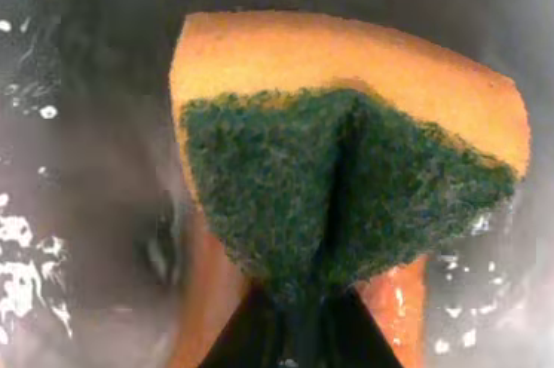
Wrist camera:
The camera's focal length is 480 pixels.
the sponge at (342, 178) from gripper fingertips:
3.5 centimetres
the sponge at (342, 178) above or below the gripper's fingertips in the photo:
above
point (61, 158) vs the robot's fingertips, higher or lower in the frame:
higher
